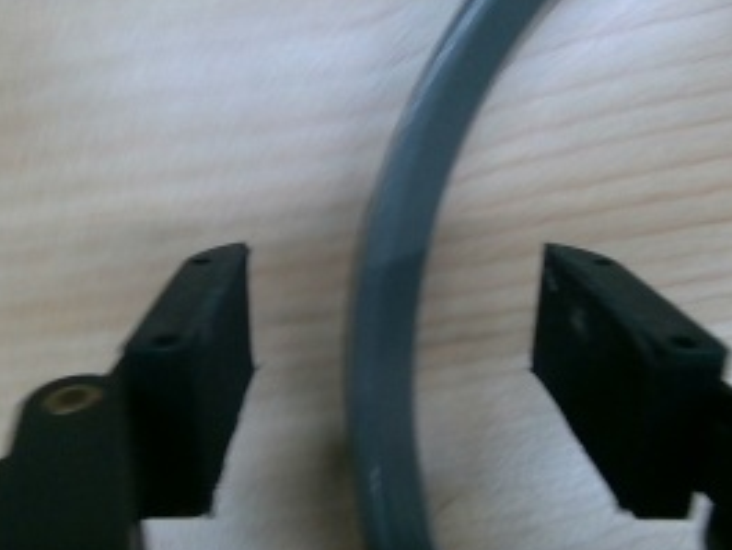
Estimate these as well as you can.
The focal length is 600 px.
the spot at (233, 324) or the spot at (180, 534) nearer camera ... spot at (233, 324)
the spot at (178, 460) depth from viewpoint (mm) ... 72
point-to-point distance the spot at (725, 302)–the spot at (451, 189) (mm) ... 60
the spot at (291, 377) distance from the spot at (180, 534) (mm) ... 40
